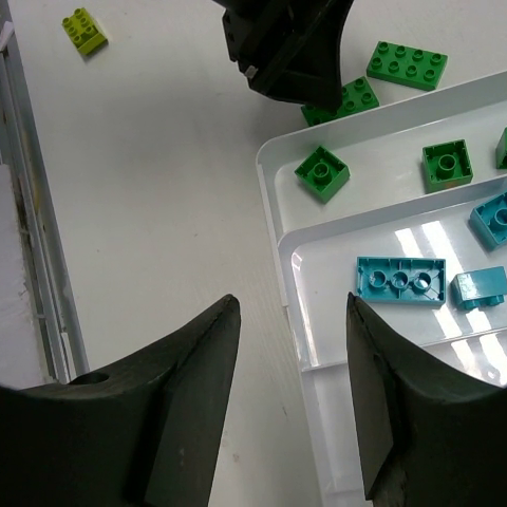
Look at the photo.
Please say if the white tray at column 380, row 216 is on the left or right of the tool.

right

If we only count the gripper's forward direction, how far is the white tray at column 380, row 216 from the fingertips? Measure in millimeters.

Approximately 150 millimeters.

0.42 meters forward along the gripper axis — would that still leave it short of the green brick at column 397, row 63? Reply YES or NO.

NO.

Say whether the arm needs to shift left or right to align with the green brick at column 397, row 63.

Right, judging by the image.

